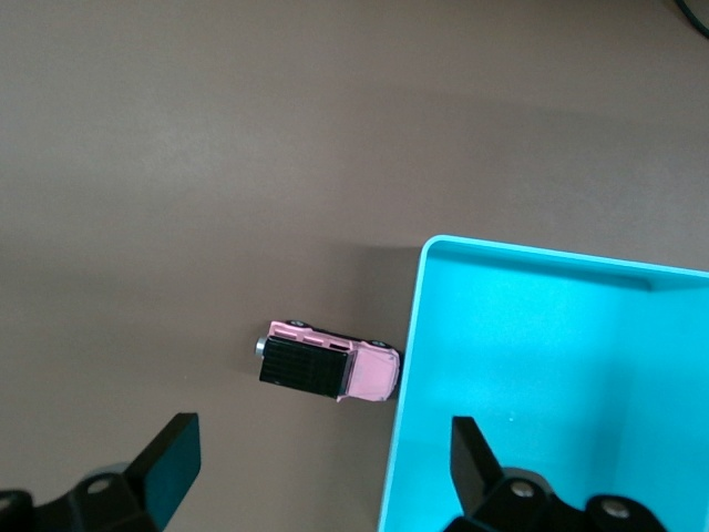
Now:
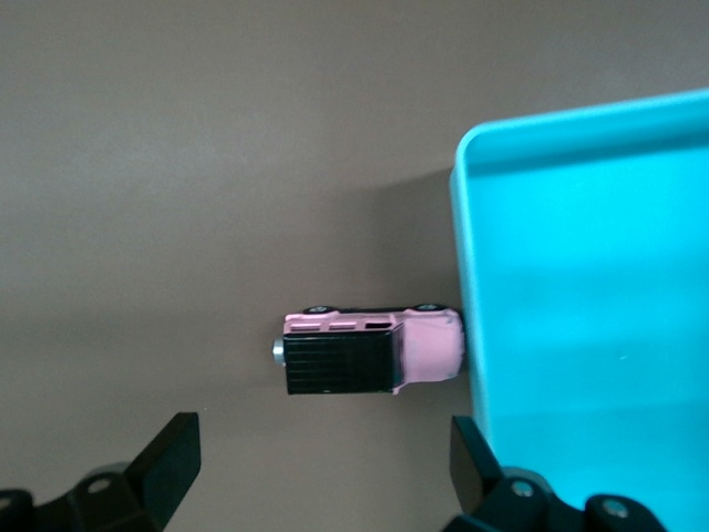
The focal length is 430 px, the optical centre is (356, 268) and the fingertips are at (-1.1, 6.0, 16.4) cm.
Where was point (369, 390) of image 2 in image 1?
[319, 393]
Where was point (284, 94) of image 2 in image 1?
[316, 159]
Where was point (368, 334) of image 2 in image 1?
[330, 351]
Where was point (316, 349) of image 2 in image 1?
[289, 352]
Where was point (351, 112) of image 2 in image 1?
[362, 187]
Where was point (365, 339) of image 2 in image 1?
[327, 355]
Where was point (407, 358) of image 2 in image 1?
[353, 377]
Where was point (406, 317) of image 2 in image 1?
[360, 347]
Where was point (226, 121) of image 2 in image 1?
[268, 165]
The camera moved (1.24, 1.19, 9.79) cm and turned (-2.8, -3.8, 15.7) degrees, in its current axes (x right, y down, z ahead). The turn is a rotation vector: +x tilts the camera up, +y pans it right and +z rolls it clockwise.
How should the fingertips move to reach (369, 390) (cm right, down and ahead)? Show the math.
Same point in image 1: (319, 393)
Lens distortion: small
With the camera's turn undone = (319, 393) rotated by (2.8, 3.8, -15.7) degrees = (379, 372)
Disparity in y = 372 - 390 = -18 px
Pixels from centre = 372 - 268 = 104 px
Depth = (focal length * move down - pixels from centre * move ahead) / disparity = (430 * 1.19 - 104 * 9.79) / (-18) = (511.7 - 1018.16) / (-18) = -506.46 / (-18) = 28.1 cm
Right of the camera = (x - centre x) * depth / focal length = (369 - 356) * 28.1 / 430 = 0.8 cm
Down from the camera = (y - centre y) * depth / focal length = (390 - 268) * 28.1 / 430 = 8.0 cm
From the fingertips = (right, down, depth) - fingertips = (0.8, 8.0, 28.1) - (-1.1, 6.0, 16.4) = (1.9, 2.0, 11.7) cm
Would the fingertips close on that exact spot? no
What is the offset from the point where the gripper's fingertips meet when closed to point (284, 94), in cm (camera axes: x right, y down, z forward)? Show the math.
Same point in image 1: (316, 159)
Lens distortion: small
With the camera's turn undone = (316, 159) rotated by (2.8, 3.8, -15.7) degrees = (313, 149)
Disparity in y = 149 - 94 = 55 px
Pixels from centre = 149 - 268 = -119 px
Depth = (focal length * move down - pixels from centre * move ahead) / disparity = (430 * 1.19 - (-119) * 9.79) / 55 = (511.7 - (-1165.01)) / 55 = 1676.71 / 55 = 30.5 cm
Right of the camera = (x - centre x) * depth / focal length = (284 - 356) * 30.5 / 430 = -5.1 cm
Down from the camera = (y - centre y) * depth / focal length = (94 - 268) * 30.5 / 430 = -12.3 cm
From the fingertips = (right, down, depth) - fingertips = (-5.1, -12.3, 30.5) - (-1.1, 6.0, 16.4) = (-4.0, -18.3, 14.1) cm
Would the fingertips close on that exact spot? no
